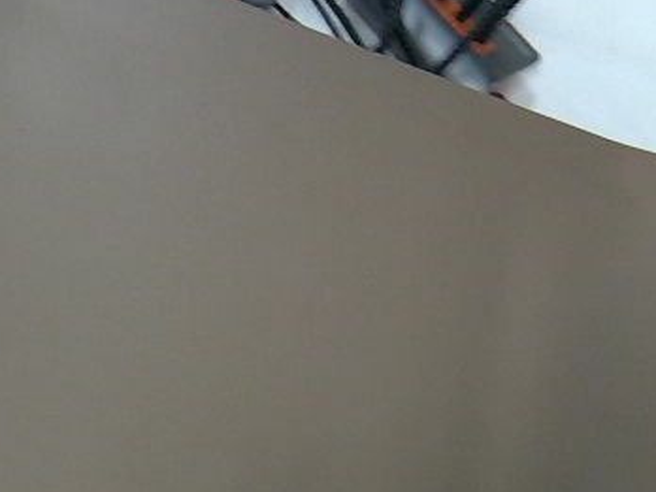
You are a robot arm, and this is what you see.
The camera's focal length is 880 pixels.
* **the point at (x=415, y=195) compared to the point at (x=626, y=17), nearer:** The point at (x=415, y=195)
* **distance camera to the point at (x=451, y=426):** 324 millimetres
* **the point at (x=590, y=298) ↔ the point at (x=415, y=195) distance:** 91 millimetres
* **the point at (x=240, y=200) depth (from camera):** 317 millimetres
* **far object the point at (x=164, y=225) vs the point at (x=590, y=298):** The point at (x=590, y=298)
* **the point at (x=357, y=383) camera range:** 312 millimetres
